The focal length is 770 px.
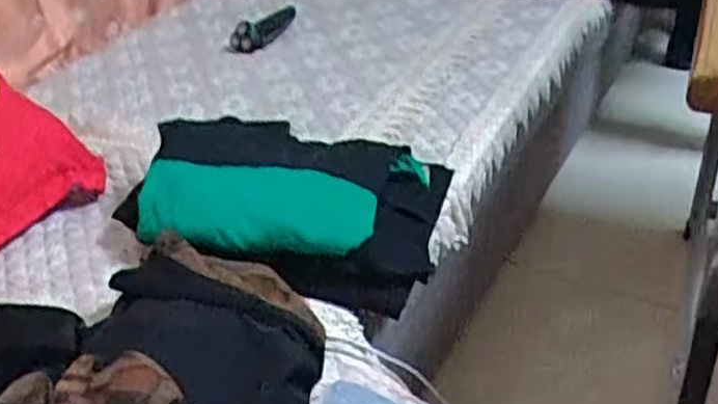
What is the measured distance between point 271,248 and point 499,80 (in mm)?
552

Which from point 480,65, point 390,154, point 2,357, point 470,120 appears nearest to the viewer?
point 2,357

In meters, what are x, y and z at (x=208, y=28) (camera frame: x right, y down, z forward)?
(-0.288, -0.330, 1.467)

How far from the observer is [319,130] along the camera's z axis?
1.069 meters

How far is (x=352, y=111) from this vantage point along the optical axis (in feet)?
3.907

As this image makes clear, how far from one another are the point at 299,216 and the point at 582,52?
950 mm

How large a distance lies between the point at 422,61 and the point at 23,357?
75.7 cm

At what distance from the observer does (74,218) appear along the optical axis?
96.8 centimetres

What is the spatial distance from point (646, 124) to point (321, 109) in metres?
1.293

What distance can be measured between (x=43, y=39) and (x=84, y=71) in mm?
87

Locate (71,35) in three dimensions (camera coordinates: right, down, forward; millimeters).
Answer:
(-505, -291, 1346)

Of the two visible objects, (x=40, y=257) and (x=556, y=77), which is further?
(x=556, y=77)

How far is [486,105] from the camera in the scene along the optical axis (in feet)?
3.804

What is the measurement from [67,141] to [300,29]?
53.8 centimetres

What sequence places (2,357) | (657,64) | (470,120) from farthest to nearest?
(657,64) > (470,120) > (2,357)

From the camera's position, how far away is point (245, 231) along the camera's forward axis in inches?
32.13

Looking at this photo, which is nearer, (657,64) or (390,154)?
(390,154)

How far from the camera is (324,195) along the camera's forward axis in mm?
819

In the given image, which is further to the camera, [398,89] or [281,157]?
[398,89]

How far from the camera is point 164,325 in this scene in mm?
719

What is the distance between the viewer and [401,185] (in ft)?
2.863

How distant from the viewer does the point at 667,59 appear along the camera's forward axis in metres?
2.181

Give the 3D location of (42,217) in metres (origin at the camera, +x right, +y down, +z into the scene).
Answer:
(-0.395, 0.019, 0.957)
